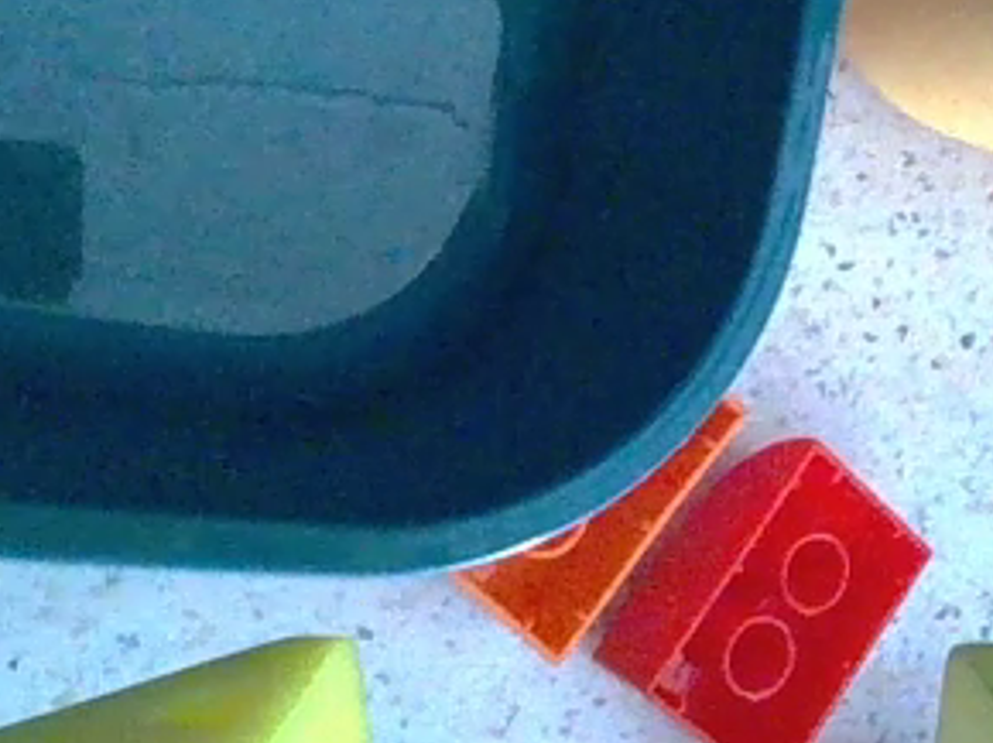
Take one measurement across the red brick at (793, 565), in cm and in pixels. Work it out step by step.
True span ≈ 4.7 cm
Edge pixels: (679, 717), (859, 480)
Span in the image = √((859 - 679)² + (717 - 480)²) = 298 px
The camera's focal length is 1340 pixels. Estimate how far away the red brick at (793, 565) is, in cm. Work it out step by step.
Distance from the camera = focal length · true span / span in the image = 1340 · 4.7 / 298 = 21.1 cm
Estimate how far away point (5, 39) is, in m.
0.179
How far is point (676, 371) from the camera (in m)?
0.174
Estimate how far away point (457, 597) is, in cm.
21.0
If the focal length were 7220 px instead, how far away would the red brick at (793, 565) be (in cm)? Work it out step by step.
Distance from the camera = focal length · true span / span in the image = 7220 · 4.7 / 298 = 113.9 cm
